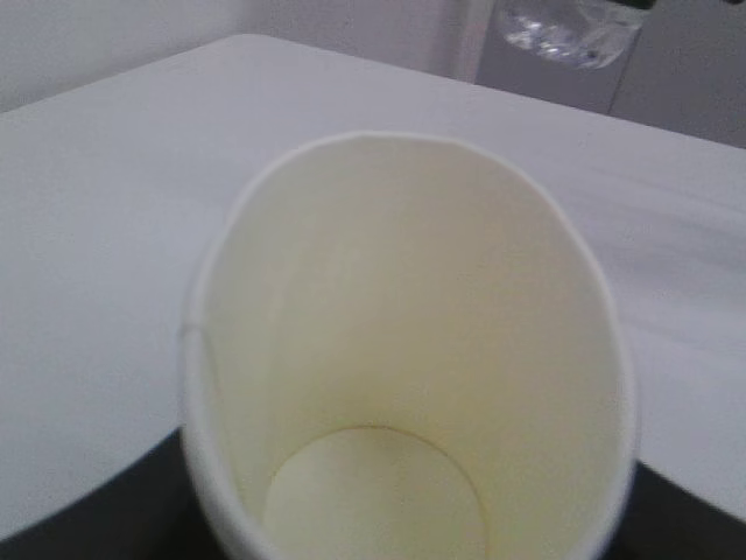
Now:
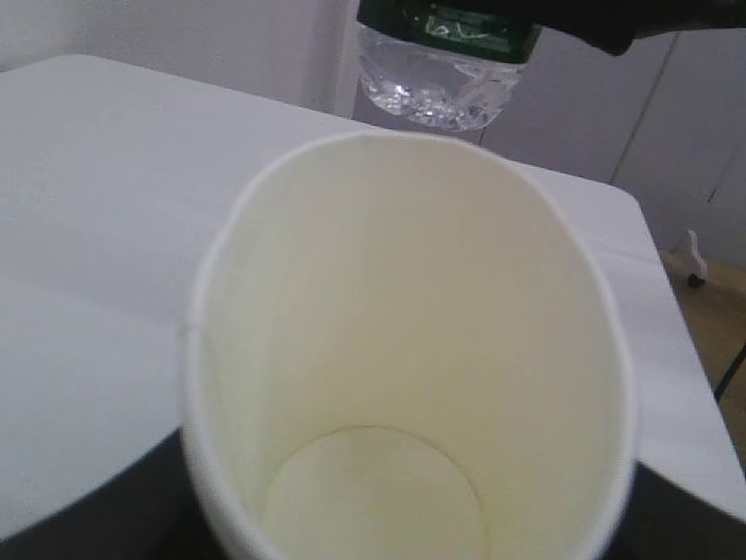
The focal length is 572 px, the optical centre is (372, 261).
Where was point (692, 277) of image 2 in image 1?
out of view
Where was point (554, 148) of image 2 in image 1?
[693, 128]
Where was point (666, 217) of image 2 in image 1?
out of view
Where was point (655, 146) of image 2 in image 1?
out of view
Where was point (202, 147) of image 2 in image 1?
[367, 109]
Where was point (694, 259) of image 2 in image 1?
out of view
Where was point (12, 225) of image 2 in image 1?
[230, 165]
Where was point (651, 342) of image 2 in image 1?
out of view
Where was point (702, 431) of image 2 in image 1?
out of view
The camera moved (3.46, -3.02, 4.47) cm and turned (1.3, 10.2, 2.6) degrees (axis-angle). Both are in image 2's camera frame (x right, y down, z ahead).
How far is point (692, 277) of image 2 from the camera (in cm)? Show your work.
Same point in image 1: out of view, so can't triangulate
Depth ~ 178.9 cm
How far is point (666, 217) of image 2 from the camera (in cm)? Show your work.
Same point in image 1: out of view, so can't triangulate
Depth ~ 174.1 cm
